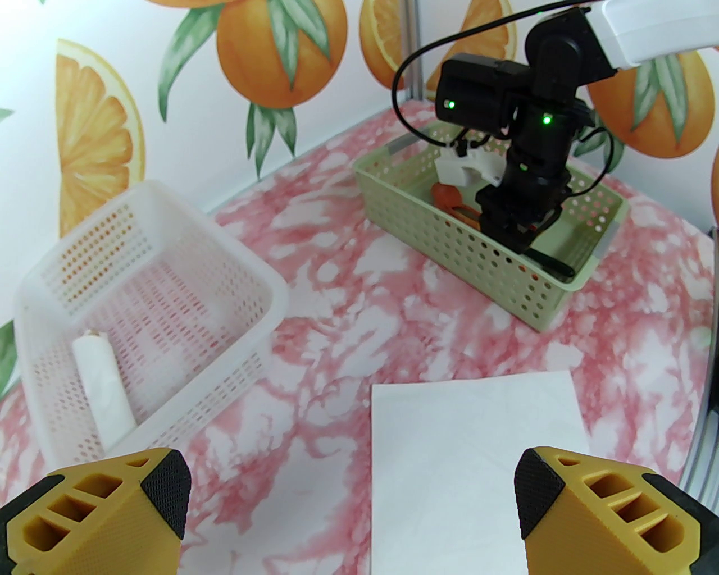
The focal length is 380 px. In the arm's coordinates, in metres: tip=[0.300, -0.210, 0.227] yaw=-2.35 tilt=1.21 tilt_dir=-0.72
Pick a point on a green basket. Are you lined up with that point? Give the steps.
Green basket: at (397, 174)
Spot straight below the gripper: (374, 530)
Offset right in the picture ≈ 0.062 m
Offset up in the picture ≈ 0.411 m
Picture right, in the arm's axes = (cos(yaw), sin(yaw)) = (cos(-2.35), sin(-2.35)) = (-0.703, -0.711)
Picture up, in the arm's axes = (-sin(yaw), cos(yaw)) = (0.711, -0.703)
Move = offset right × picture right + offset up × picture up = 0.062 × (-0.703, -0.711) + 0.411 × (0.711, -0.703) = (0.249, -0.333) m
New position = tip + move = (0.300, -0.210) + (0.249, -0.333) = (0.549, -0.543) m
Length of the move = √(0.249² + (-0.333)²) = 0.416 m
Lined up (within 0.02 m)? 0.416 ≥ 0.02, so no
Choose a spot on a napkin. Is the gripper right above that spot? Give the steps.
Napkin: at (450, 444)
Spot straight below the gripper: (374, 530)
Offset right in the picture ≈ 0.070 m
Offset up in the picture ≈ 0.070 m
Picture right, in the arm's axes = (cos(yaw), sin(yaw)) = (cos(-2.35), sin(-2.35)) = (-0.703, -0.711)
Picture up, in the arm's axes = (-sin(yaw), cos(yaw)) = (0.711, -0.703)
Move = offset right × picture right + offset up × picture up = 0.070 × (-0.703, -0.711) + 0.070 × (0.711, -0.703) = (0.001, -0.099) m
New position = tip + move = (0.300, -0.210) + (0.001, -0.099) = (0.301, -0.309) m
Length of the move = √(0.001² + (-0.099)²) = 0.099 m
Lined up (within 0.02 m)? 0.099 ≥ 0.02, so no
